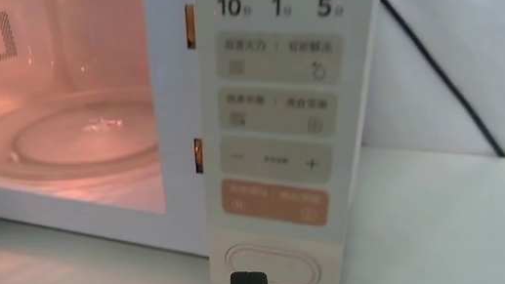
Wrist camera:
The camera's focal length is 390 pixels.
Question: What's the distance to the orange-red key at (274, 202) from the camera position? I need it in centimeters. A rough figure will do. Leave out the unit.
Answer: 21

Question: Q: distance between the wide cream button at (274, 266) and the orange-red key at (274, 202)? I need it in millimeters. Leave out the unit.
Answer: 47

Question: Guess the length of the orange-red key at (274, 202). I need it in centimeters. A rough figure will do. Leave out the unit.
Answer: 6

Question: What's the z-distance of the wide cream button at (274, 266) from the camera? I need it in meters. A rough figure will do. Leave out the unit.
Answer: 0.24

